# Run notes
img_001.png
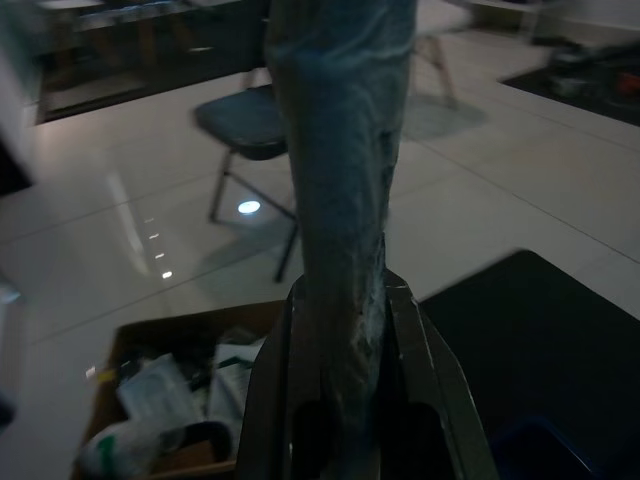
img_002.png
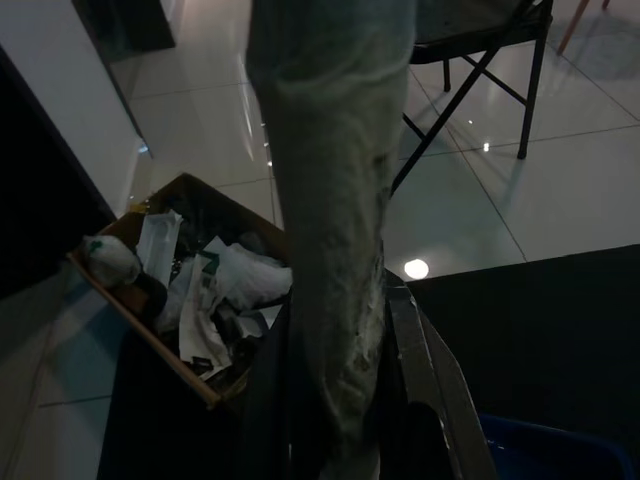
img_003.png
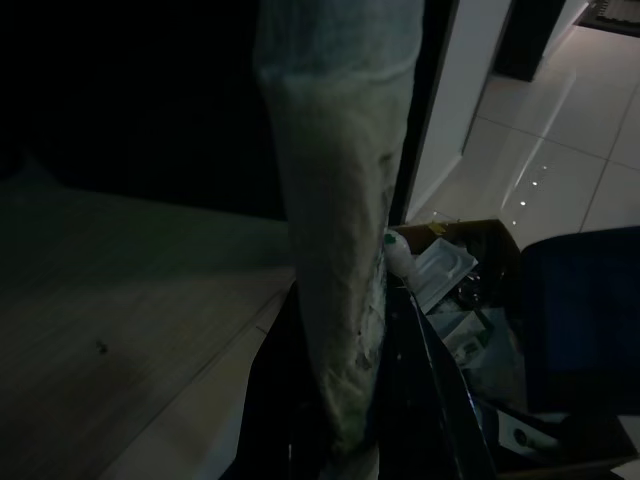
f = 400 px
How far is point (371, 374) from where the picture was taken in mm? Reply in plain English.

63 millimeters from the camera.

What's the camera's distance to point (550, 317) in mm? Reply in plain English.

Roughly 517 millimeters from the viewpoint.

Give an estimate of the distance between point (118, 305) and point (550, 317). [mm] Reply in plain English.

~788 millimeters

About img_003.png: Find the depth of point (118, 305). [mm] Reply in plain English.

Roughly 837 millimeters from the viewpoint.

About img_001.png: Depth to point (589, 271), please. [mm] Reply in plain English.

That's 871 millimeters.

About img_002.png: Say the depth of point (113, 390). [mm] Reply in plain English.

Approximately 700 millimeters.

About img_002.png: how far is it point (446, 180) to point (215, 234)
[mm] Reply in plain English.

Best guess: 555 millimeters.

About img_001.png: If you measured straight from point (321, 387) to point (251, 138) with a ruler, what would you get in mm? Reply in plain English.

Roughly 818 millimeters.

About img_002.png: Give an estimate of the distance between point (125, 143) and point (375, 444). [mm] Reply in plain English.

The distance is about 1020 millimeters.

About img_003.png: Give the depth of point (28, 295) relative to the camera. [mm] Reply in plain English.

It's 855 millimeters away.

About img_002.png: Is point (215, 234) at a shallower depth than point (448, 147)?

yes

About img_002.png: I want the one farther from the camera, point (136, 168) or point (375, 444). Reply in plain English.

Point (136, 168) is further.

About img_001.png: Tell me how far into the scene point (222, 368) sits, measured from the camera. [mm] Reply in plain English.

608 millimeters.

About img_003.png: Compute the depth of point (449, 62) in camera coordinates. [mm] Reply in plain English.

Depth: 656 millimeters.

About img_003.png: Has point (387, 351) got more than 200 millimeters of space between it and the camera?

no

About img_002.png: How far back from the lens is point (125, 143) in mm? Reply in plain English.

Approximately 940 millimeters.

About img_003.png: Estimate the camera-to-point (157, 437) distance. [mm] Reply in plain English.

Point (157, 437) sits about 690 millimeters away.

